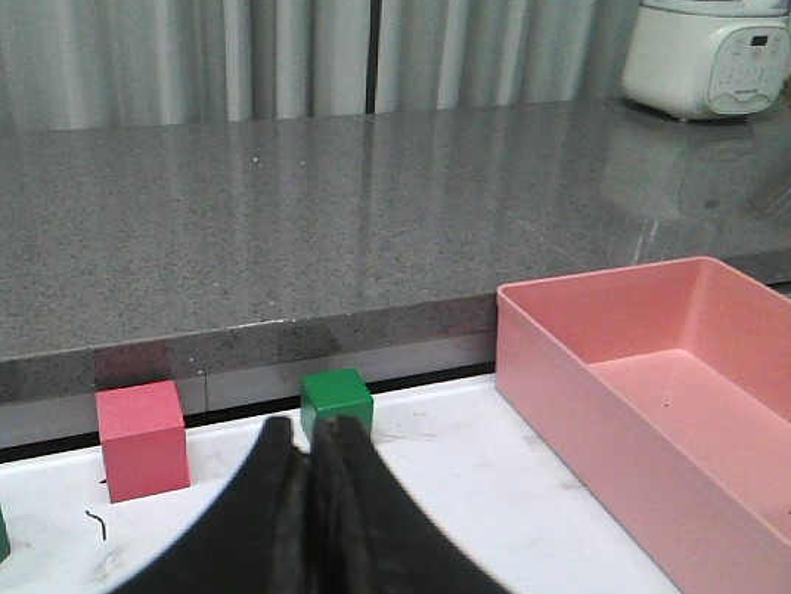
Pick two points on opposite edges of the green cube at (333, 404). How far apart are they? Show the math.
Physical size ≈ 6.2 cm
Edge pixels: (301, 408), (374, 399)
Size in pixels = √((374 - 301)² + (408 - 399)²) = 74 px
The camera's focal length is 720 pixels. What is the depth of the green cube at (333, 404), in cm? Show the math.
Depth = focal length × physical size / size in pixels = 720 × 6.2 / 74 = 60.3 cm
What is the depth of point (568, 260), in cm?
70.4
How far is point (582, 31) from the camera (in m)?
1.256
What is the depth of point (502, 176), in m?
0.923
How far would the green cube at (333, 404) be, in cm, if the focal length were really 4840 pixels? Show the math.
Depth = focal length × physical size / size in pixels = 4840 × 6.2 / 74 = 405.5 cm
